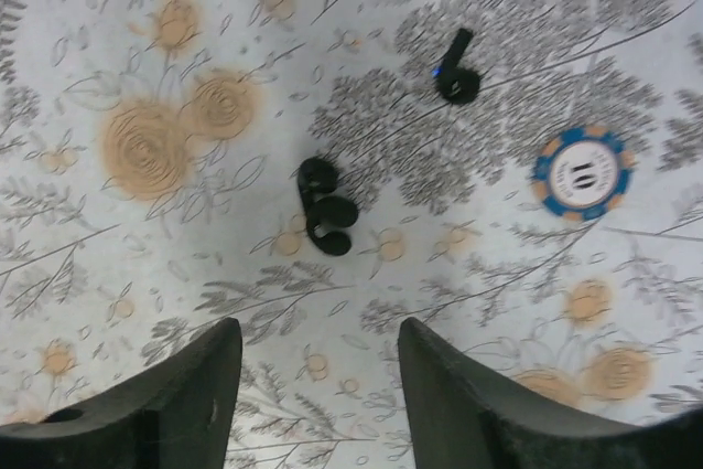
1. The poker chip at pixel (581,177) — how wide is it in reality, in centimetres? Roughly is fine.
4 cm
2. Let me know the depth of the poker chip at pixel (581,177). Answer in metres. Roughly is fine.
0.20 m
